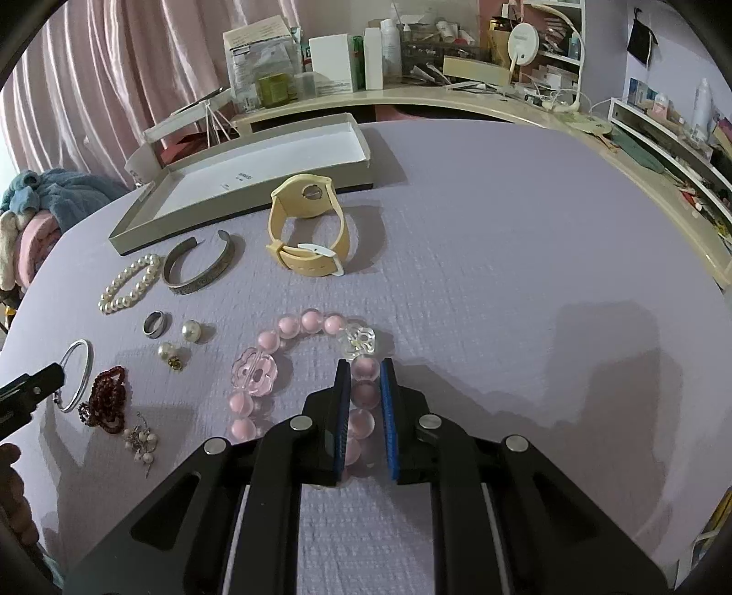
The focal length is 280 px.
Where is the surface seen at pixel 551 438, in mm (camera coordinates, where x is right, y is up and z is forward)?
(89, -67, 100)

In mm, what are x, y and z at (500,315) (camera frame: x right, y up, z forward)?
(76, -10, 146)

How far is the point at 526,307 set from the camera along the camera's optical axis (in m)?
0.147

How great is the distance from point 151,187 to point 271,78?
47.5 centimetres

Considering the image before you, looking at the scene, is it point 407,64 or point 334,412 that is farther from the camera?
point 407,64

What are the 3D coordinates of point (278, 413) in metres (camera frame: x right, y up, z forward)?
(-0.041, -0.055, 0.122)

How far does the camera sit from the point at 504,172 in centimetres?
25.0

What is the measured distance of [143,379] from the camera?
0.444 ft

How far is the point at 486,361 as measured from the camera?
0.130m

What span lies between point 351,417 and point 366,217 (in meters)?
0.148

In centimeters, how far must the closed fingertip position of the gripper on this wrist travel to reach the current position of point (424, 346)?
3.3

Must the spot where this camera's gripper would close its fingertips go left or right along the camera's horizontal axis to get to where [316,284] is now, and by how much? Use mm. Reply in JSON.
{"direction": "left", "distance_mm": 31}

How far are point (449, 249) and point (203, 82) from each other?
1.074 meters

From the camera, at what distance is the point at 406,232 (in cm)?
19.5

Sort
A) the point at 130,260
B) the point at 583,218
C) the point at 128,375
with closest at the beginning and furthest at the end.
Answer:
1. the point at 128,375
2. the point at 583,218
3. the point at 130,260

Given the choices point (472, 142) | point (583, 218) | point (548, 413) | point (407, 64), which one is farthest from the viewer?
point (407, 64)

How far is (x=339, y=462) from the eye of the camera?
65 millimetres

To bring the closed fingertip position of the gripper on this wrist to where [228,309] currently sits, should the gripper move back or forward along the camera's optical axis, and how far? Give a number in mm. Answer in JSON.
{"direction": "forward", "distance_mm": 36}

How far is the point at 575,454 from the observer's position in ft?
0.301

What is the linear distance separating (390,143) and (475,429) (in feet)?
1.038

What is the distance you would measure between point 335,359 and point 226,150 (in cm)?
36.5

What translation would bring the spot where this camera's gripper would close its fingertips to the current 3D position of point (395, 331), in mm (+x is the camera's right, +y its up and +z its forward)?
(15, 19, 17)

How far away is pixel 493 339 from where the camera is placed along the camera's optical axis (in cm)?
13.7

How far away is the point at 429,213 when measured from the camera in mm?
207

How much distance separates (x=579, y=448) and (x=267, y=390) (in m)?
0.159

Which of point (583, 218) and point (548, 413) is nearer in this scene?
point (548, 413)

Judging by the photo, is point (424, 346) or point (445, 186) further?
point (445, 186)
